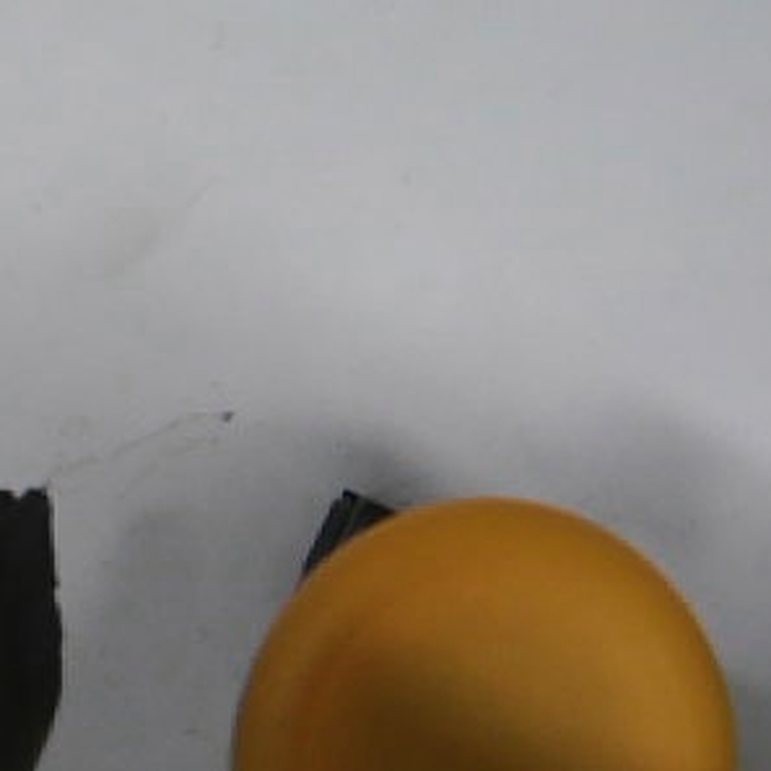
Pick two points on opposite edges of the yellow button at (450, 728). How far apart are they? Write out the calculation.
Actual size ~ 3.8 cm
Edges: (237, 728), (733, 728)
Size in pixels = 733 - 237 = 496 px
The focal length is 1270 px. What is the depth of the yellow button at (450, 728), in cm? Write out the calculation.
Depth = focal length * actual size / size in pixels = 1270 * 3.8 / 496 = 9.7 cm
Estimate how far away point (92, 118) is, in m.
0.18
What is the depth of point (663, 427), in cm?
17.8
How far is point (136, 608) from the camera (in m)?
0.17
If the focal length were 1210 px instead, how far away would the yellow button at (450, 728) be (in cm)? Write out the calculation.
Depth = focal length * actual size / size in pixels = 1210 * 3.8 / 496 = 9.3 cm
